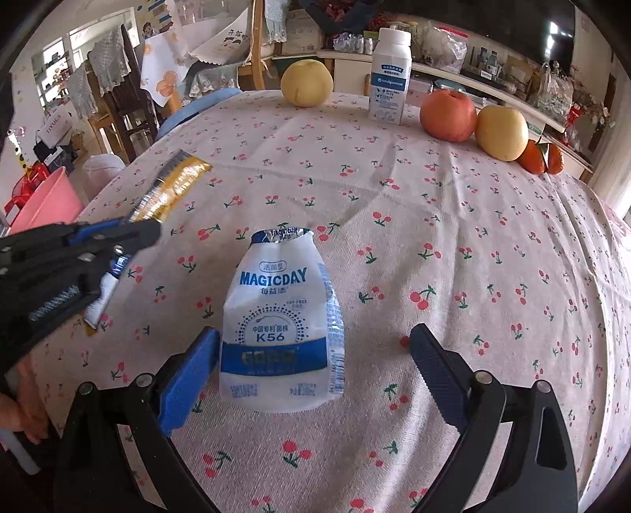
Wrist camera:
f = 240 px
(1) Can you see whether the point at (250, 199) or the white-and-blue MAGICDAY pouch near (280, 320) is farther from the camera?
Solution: The point at (250, 199) lies farther out.
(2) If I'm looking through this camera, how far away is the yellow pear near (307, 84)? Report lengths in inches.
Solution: It's roughly 10.8 in from the lens.
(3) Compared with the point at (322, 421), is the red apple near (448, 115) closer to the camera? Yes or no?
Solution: No
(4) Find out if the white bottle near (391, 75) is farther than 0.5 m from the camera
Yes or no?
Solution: No
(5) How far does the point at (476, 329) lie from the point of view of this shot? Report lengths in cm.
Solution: The camera is 11.6 cm from the point at (476, 329).
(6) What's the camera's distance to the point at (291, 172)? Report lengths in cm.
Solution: Depth: 20.5 cm.
